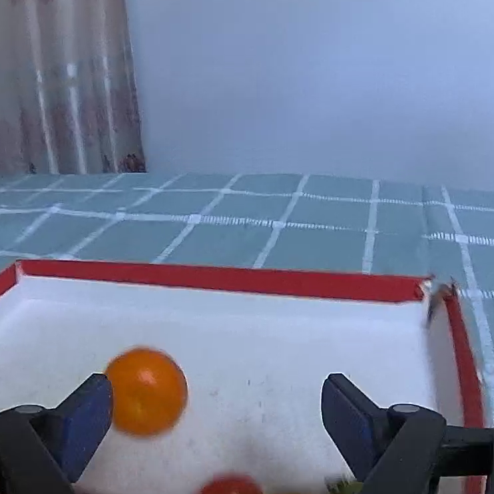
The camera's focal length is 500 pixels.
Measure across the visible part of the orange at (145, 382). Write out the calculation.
Real size ≈ 4.6 cm
Opposite edges: (140, 347), (155, 436)
Size in pixels = √((155 − 140)² + (436 − 347)²) = 90 px
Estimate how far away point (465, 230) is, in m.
0.454
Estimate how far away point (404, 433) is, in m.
0.082
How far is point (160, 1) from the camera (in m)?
1.194
